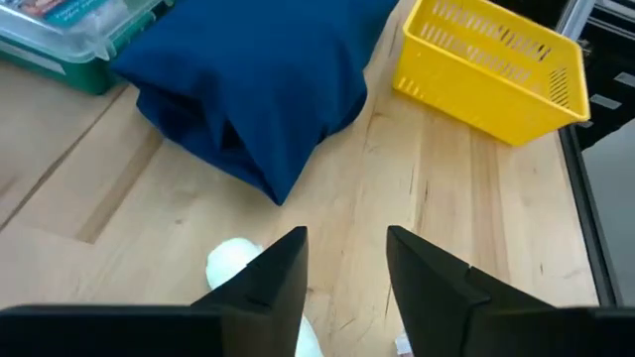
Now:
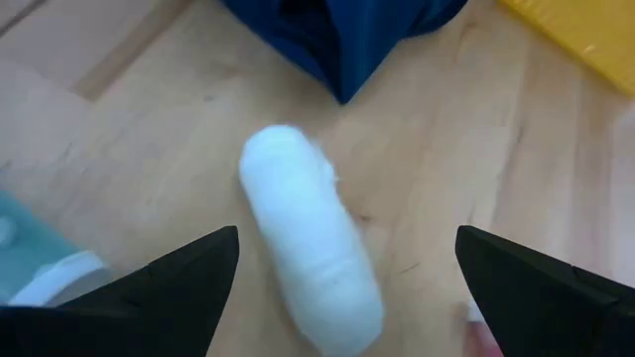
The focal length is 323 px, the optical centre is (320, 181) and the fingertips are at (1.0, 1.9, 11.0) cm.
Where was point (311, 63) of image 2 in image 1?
[251, 180]
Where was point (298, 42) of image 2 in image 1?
[240, 165]
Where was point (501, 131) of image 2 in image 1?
[409, 197]
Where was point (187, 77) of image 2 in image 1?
[160, 209]
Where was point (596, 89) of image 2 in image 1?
[483, 144]
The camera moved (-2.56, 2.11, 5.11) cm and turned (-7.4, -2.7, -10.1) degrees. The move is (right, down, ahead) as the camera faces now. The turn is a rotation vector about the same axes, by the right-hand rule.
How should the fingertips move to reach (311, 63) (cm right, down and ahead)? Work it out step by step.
In image 1: (251, 180)
Lens distortion: small
Corrected for the turn = (251, 180) rotated by (7.4, 2.7, 10.1) degrees = (271, 128)
Parallax in y = 128 − 63 = 65 px
Pixels from centre = 128 − 181 = -53 px
Depth = (focal length × move down − pixels from centre × move ahead) ÷ parallax = (323 × 2.11 − (-53) × 5.11) ÷ 65 = (681.53 − (-270.83)) ÷ 65 = 952.36 ÷ 65 = 14.7 cm
Right of the camera = (x − centre x) × depth ÷ focal length = (311 − 320) × 14.7 ÷ 323 = -0.4 cm
Down from the camera = (y − centre y) × depth ÷ focal length = (63 − 181) × 14.7 ÷ 323 = -5.4 cm
From the fingertips = (right, down, depth) − fingertips = (-0.4, -5.4, 14.7) − (1.0, 1.9, 11.0) = (-1.4, -7.3, 3.7) cm
Would closing now pinch that exact spot? no
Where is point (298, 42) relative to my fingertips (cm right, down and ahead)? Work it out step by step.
In image 1: (240, 165)
Lens distortion: small
Corrected for the turn = (240, 165) rotated by (7.4, 2.7, 10.1) degrees = (262, 111)
Parallax in y = 111 − 42 = 69 px
Pixels from centre = 111 − 181 = -70 px
Depth = (focal length × move down − pixels from centre × move ahead) ÷ parallax = (323 × 2.11 − (-70) × 5.11) ÷ 69 = (681.53 − (-357.7)) ÷ 69 = 1039.23 ÷ 69 = 15.1 cm
Right of the camera = (x − centre x) × depth ÷ focal length = (298 − 320) × 15.1 ÷ 323 = -1.0 cm
Down from the camera = (y − centre y) × depth ÷ focal length = (42 − 181) × 15.1 ÷ 323 = -6.5 cm
From the fingertips = (right, down, depth) − fingertips = (-1.0, -6.5, 15.1) − (1.0, 1.9, 11.0) = (-2.0, -8.4, 4.1) cm
Would closing now pinch that exact spot? no
